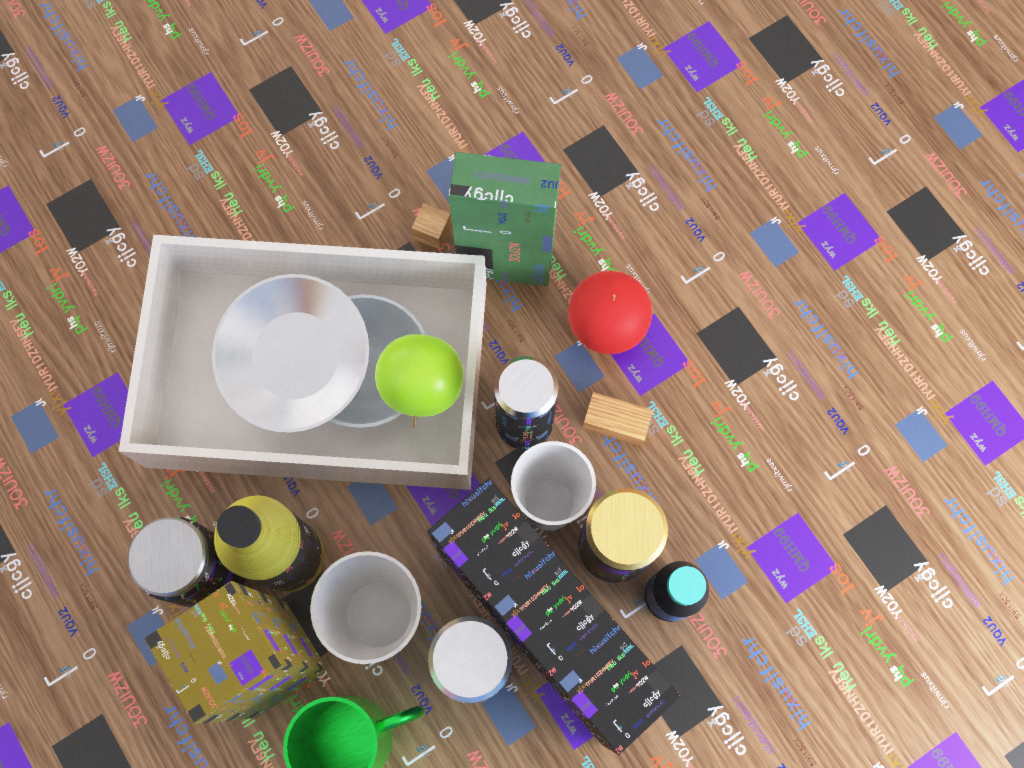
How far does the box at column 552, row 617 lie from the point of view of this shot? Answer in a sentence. Seen from the camera, the box at column 552, row 617 lies at a depth of 33.7 inches.
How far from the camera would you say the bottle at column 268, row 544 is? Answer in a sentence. The distance between the lens and the bottle at column 268, row 544 is 34.2 inches.
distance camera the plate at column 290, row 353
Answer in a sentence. The plate at column 290, row 353 appears at a camera distance of 40.2 inches.
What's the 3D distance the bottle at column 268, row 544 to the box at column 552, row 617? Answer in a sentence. The direct distance between the bottle at column 268, row 544 and the box at column 552, row 617 works out to 8.8 inches.
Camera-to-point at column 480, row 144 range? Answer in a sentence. The depth at the point at column 480, row 144 is 44.7 inches.
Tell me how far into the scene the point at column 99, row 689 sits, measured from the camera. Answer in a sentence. Looking through the camera, the point at column 99, row 689 is about 39.4 inches away.
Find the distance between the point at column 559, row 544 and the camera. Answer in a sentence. The camera is separated from the point at column 559, row 544 by 40.7 inches.
